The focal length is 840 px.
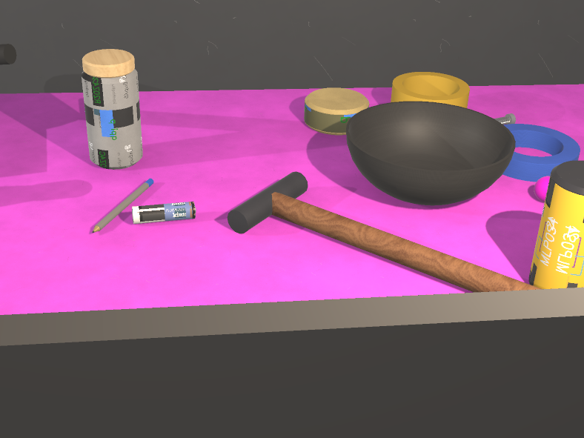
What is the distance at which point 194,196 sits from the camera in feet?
3.068

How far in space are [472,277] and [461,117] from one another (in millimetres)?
292

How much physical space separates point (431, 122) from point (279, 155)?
0.621 ft

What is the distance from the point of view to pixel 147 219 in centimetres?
87.3

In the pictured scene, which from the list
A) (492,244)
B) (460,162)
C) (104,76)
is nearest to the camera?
(492,244)

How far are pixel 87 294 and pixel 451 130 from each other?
486 millimetres

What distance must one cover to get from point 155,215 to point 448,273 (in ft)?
1.006

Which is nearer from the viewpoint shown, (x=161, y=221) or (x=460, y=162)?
(x=161, y=221)

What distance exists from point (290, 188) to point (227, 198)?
7.4 cm

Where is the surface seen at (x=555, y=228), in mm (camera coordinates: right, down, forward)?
(234, 9, 747)

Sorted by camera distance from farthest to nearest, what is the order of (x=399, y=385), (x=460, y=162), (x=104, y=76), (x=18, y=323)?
(x=460, y=162), (x=104, y=76), (x=399, y=385), (x=18, y=323)

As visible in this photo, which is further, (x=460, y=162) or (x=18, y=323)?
(x=460, y=162)

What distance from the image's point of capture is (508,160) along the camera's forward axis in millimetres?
898

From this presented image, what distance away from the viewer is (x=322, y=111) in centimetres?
107.3

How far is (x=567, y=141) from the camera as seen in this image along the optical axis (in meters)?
1.036

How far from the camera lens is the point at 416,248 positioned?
80.9cm

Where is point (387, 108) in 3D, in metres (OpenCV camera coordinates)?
(0.115, -0.133, 1.009)

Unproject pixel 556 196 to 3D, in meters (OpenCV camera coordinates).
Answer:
(0.232, -0.020, 0.737)

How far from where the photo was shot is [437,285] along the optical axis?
0.800 meters

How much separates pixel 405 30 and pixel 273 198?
1.964ft

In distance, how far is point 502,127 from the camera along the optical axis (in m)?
0.961

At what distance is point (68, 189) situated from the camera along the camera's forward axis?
0.941 metres

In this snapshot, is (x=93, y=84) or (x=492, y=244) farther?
(x=93, y=84)
